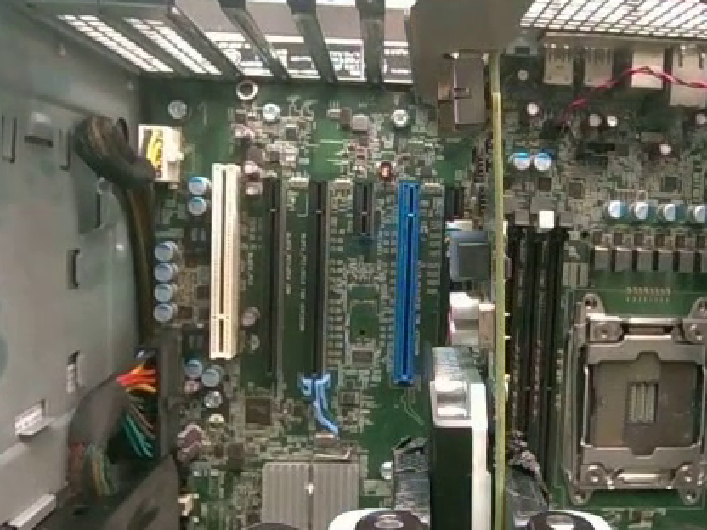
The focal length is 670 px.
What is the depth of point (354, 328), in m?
0.312
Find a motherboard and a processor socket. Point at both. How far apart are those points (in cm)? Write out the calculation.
Motherboard: pixel (323, 219), depth ≈ 30.1 cm
Processor socket: pixel (641, 393), depth ≈ 32.1 cm
Difference across the image ≈ 17.0 cm
Depth difference = 32.1 - 30.1 = 2.0 cm
Straight-line distance = √(difference across the image² + depth difference²) = √(17.0² + 2.0²) = 17.1 cm
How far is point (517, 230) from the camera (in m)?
0.300
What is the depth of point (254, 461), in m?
0.313
